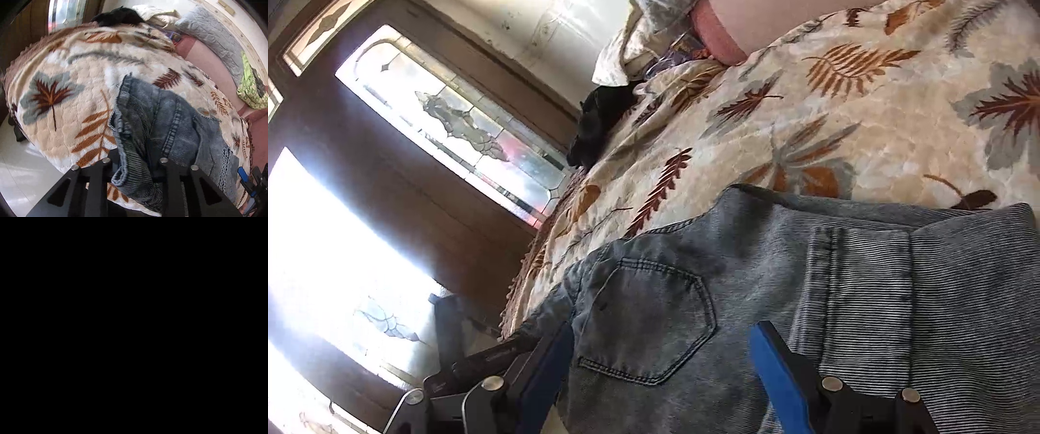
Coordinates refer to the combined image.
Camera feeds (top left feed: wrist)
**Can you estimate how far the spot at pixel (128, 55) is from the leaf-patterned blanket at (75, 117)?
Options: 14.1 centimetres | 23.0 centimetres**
23.0 centimetres

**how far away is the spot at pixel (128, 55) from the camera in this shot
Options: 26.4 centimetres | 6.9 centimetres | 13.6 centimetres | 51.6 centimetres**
26.4 centimetres

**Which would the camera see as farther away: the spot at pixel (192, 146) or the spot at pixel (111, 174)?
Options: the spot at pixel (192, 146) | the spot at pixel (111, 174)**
the spot at pixel (192, 146)

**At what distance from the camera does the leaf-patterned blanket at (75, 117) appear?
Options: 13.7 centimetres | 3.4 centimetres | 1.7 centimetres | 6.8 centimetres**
13.7 centimetres

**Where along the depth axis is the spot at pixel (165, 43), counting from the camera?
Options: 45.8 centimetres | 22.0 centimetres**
45.8 centimetres

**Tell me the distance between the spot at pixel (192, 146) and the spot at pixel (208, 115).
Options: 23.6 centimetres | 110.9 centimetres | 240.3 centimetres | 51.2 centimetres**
23.6 centimetres

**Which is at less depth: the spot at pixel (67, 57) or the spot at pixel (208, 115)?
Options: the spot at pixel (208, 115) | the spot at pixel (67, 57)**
the spot at pixel (67, 57)

